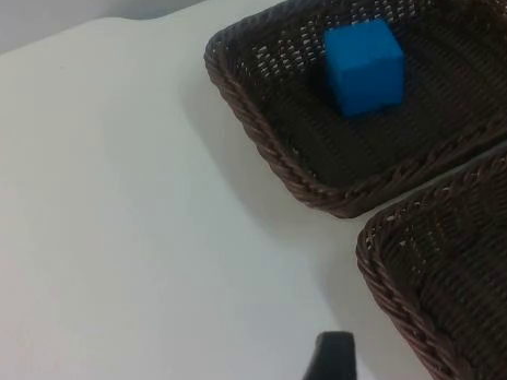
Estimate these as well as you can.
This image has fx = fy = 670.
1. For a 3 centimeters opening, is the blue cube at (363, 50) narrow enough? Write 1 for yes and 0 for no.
0
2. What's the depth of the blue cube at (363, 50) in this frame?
Depth: 0.510 meters.
